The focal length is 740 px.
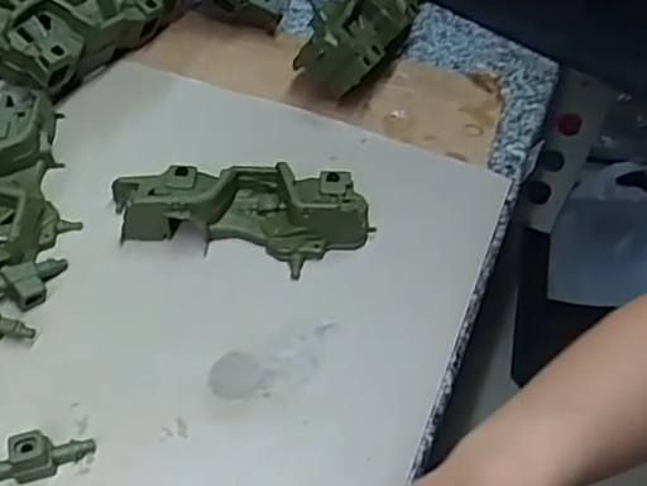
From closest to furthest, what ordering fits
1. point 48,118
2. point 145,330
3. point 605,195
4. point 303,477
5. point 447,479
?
point 447,479
point 303,477
point 145,330
point 48,118
point 605,195

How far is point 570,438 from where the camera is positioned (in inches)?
13.84

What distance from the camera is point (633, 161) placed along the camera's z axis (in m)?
1.496

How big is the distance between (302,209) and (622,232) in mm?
1183

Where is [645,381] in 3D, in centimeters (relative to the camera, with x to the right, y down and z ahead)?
(16.2, 7.0, 38.4)

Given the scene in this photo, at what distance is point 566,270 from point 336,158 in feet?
3.166

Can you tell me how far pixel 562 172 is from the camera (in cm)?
114.5

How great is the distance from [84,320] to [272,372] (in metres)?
0.132

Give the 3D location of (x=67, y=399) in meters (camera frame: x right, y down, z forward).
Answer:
(-0.158, 0.096, 0.448)

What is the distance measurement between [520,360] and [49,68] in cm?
109.7

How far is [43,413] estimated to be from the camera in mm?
438

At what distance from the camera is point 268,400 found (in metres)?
0.462

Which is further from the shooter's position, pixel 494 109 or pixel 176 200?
pixel 494 109

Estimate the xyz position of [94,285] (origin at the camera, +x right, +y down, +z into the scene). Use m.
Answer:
(-0.160, 0.030, 0.508)

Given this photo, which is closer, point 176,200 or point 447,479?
point 447,479

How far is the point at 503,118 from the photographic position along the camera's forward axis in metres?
0.678

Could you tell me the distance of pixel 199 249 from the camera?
537mm

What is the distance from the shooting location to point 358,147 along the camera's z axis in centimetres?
62.9

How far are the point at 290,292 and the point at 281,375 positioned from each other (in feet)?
0.227

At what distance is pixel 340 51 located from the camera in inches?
23.60

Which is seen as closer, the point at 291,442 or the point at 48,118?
the point at 291,442

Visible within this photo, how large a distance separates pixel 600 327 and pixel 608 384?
53 mm

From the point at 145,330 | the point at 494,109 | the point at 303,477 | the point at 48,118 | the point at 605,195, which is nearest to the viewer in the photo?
the point at 303,477
